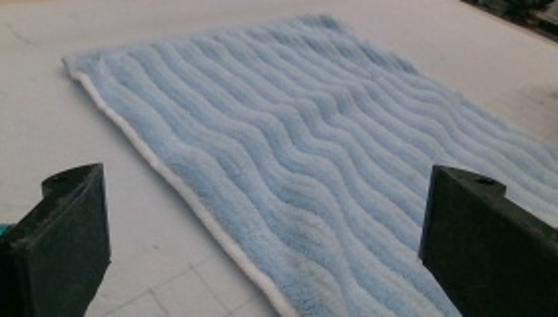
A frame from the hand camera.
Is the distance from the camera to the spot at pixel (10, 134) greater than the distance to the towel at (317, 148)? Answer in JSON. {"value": false}
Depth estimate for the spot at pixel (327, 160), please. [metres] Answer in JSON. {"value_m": 0.253}
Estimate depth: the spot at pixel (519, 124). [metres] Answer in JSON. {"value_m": 0.358}
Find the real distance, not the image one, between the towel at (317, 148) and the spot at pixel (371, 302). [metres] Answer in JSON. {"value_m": 0.101}
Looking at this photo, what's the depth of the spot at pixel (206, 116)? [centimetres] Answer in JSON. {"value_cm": 25.4}
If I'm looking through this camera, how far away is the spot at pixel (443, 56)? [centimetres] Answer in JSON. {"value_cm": 43.5}
